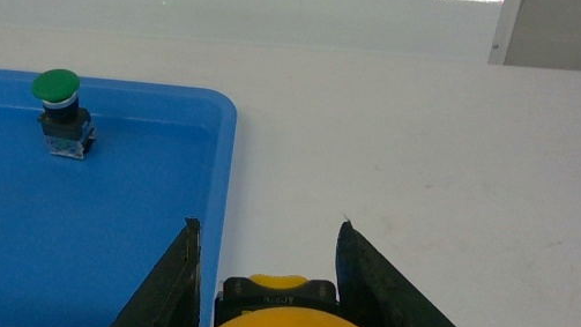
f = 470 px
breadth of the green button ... 3.8 cm
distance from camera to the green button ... 37.5 cm
